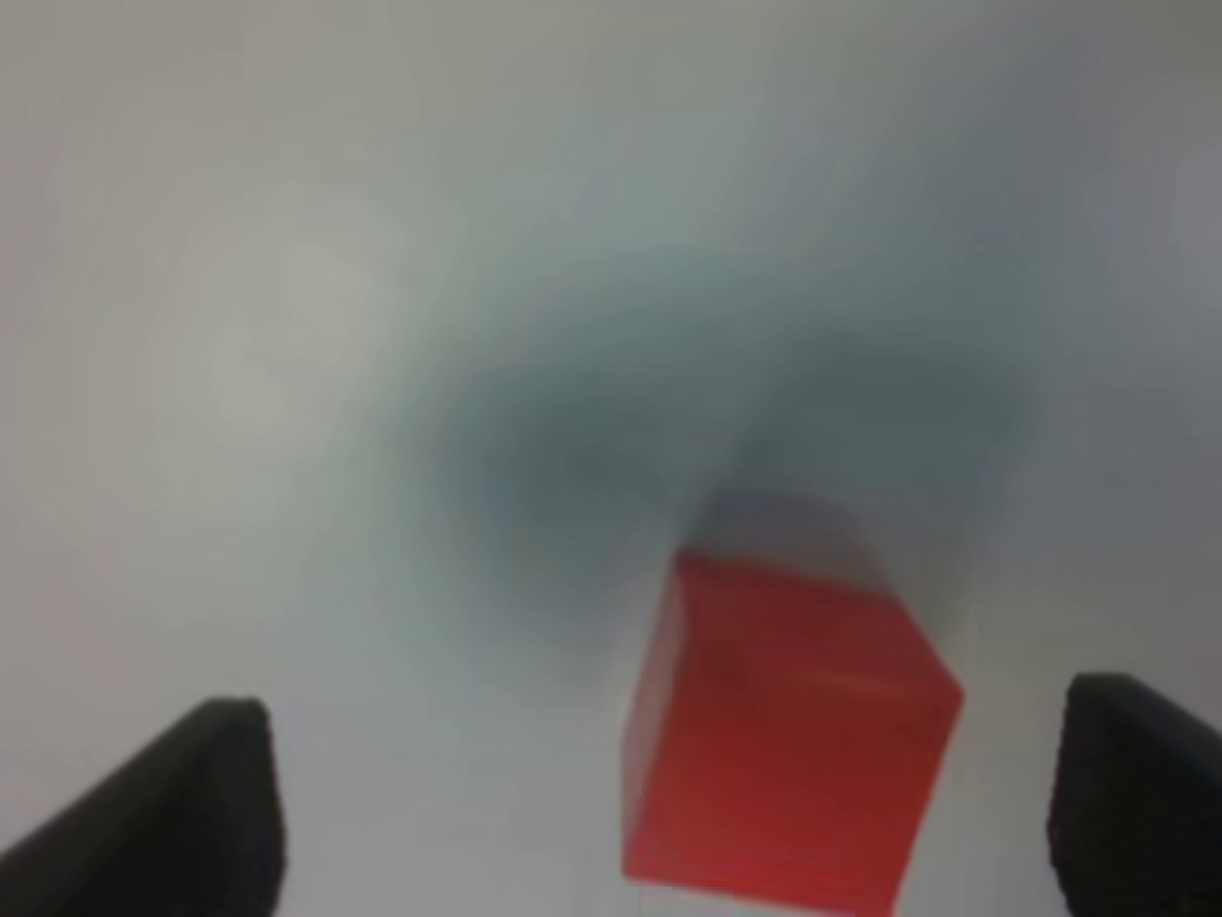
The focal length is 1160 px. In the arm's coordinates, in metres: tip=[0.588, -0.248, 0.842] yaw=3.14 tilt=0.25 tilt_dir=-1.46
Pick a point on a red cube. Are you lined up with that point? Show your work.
Red cube: pixel (795, 755)
Where the gripper would land: (627, 570)
Gap right in the image: about 0.023 m
Gap up in the image: about -0.015 m
Image right, in the arm's axes = (cos(yaw), sin(yaw)) = (cos(3.14), sin(3.14)) = (-1.000, 0.002)
Image up, in the arm's axes = (-sin(yaw), cos(yaw)) = (-0.002, -1.000)
Move = gap right * image right + gap up * image up = 0.023 * (-1.000, 0.002) + (-0.015) * (-0.002, -1.000) = (-0.023, 0.015) m
New position = tip + move = (0.588, -0.248) + (-0.023, 0.015) = (0.565, -0.233) m
Distance to move = sqrt((-0.023)^2 + 0.015^2) = 0.027 m
Lined up (within 0.02 m)? 0.027 >= 0.02, so no
